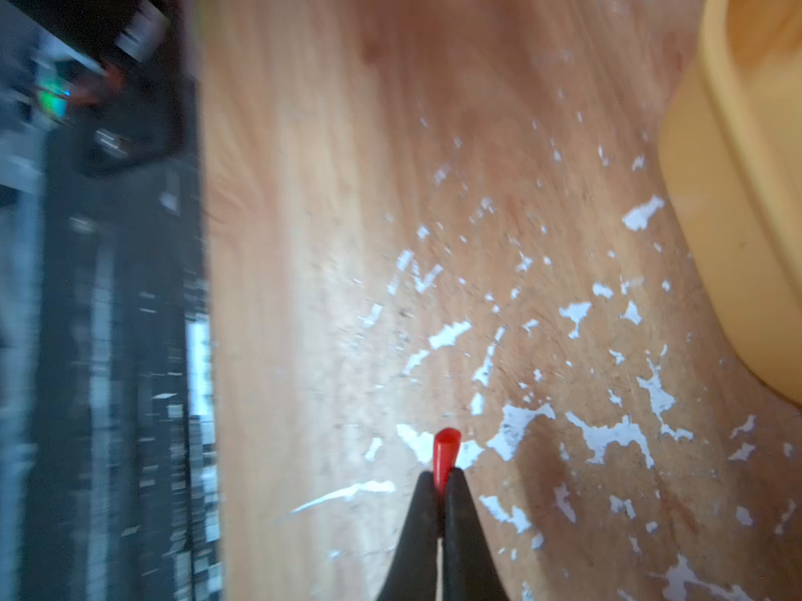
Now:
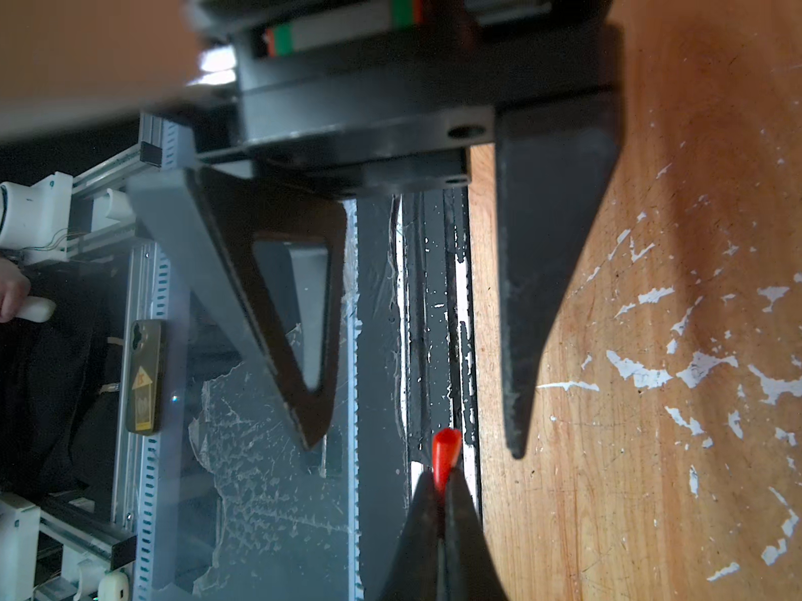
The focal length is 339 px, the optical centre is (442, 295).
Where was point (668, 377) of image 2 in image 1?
[478, 450]
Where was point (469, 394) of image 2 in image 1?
[208, 539]
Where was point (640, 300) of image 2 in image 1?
[433, 344]
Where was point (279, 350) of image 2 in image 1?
moved
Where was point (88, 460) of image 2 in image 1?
out of view
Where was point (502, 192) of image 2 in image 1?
moved
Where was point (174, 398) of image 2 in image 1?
out of view
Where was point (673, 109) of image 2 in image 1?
[442, 103]
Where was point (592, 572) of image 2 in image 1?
out of view
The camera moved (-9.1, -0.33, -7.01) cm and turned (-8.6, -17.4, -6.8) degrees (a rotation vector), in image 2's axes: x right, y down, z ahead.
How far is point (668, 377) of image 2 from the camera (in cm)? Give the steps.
In image 1: (478, 450)
Lens distortion: small, but non-square pixels can throw off triangulation
Depth by eye ≈ 22.0 cm
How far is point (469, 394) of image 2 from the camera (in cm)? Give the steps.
In image 1: (208, 539)
Lens distortion: small, but non-square pixels can throw off triangulation
Depth by eye ≈ 27.8 cm
